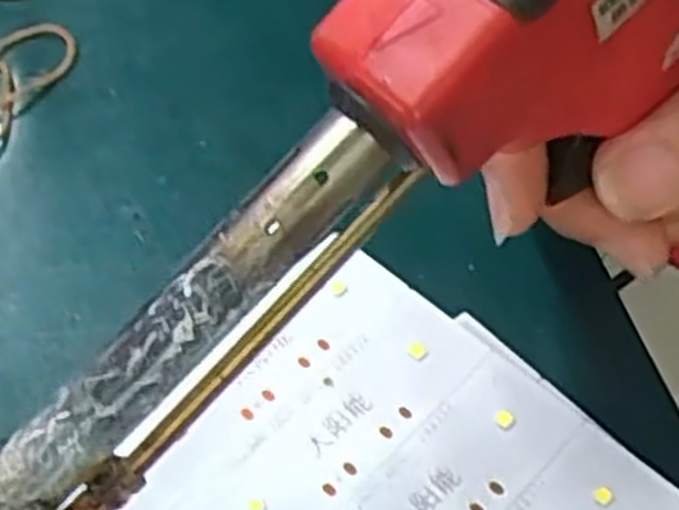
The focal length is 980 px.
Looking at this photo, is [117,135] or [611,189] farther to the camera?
[117,135]

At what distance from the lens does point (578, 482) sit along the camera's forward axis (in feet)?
0.645

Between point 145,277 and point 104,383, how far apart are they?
0.283 ft

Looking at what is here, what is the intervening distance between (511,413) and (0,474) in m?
0.102

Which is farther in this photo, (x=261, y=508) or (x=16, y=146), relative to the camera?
(x=16, y=146)

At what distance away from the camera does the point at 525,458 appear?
0.654 ft

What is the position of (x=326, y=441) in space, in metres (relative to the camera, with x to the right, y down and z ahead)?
(-0.003, 0.037, 0.200)

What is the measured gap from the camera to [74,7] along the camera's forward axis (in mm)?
286

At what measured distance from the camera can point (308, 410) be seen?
203mm

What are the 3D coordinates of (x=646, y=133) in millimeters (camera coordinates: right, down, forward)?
(55, -22, 179)

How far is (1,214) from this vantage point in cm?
24.1

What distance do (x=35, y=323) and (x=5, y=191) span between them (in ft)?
0.133

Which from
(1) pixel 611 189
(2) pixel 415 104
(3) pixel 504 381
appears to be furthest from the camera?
(3) pixel 504 381

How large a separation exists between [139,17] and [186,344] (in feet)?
0.549

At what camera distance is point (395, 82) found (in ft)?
0.459

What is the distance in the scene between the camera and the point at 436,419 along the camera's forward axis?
20.4 centimetres

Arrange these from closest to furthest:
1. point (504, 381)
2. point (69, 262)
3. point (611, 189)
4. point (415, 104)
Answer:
point (415, 104), point (611, 189), point (504, 381), point (69, 262)

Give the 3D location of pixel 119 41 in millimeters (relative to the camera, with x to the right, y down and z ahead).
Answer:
(-64, -62, 281)

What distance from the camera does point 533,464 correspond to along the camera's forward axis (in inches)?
7.81

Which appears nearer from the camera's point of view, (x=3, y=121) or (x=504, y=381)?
(x=504, y=381)

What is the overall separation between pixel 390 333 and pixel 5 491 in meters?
0.091

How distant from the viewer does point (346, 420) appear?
203mm
